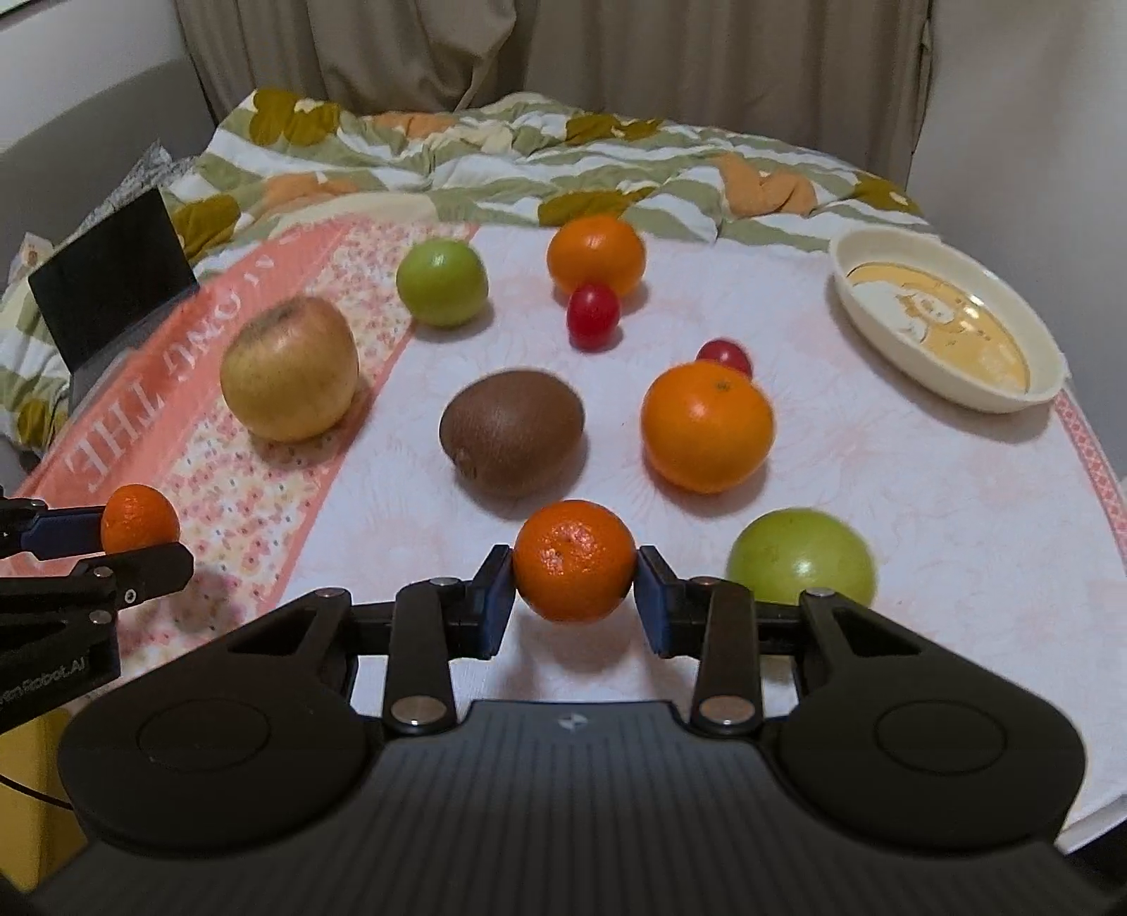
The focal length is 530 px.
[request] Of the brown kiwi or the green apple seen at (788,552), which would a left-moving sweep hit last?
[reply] The brown kiwi.
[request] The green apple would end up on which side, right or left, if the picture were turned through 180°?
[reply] Left.
